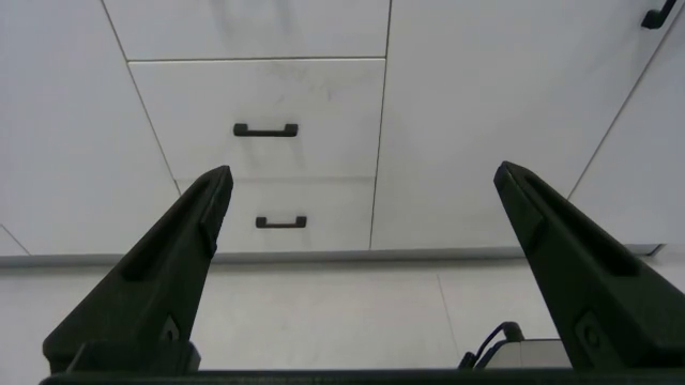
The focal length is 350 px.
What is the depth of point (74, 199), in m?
0.65
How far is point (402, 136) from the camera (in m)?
0.59
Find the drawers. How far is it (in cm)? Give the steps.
Pixel: (257, 118)
Endpoints: (152, 121), (379, 116)
Size in the image = sqrt((379 - 152)^2 + (121 - 116)^2) = 227 px
Actual size ≈ 36.1 cm
Depth = focal length * actual size / size in the image = 350 * 36.1 / 227 = 55.7 cm
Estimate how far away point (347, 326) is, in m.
0.76
